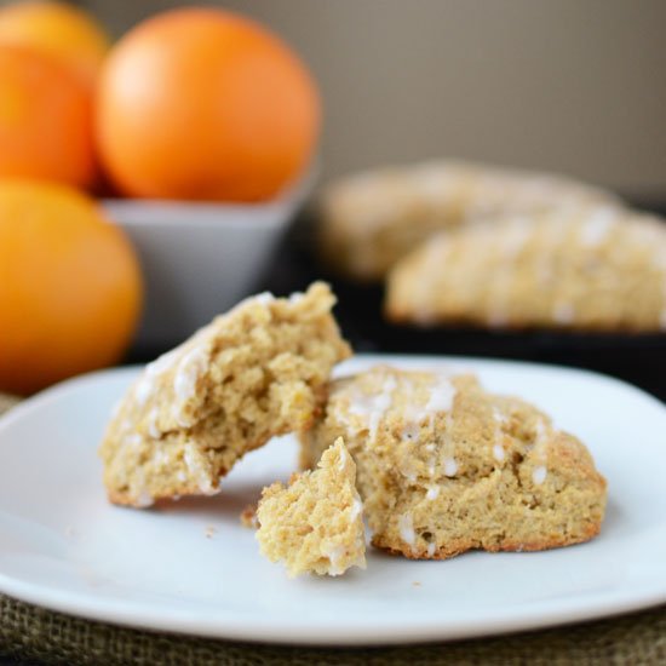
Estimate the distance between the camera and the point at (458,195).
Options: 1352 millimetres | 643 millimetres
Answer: 643 millimetres
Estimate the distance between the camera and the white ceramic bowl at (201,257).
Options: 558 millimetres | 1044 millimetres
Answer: 558 millimetres
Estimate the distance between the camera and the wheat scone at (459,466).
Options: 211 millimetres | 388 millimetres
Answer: 388 millimetres
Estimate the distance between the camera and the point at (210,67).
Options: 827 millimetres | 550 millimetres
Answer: 550 millimetres
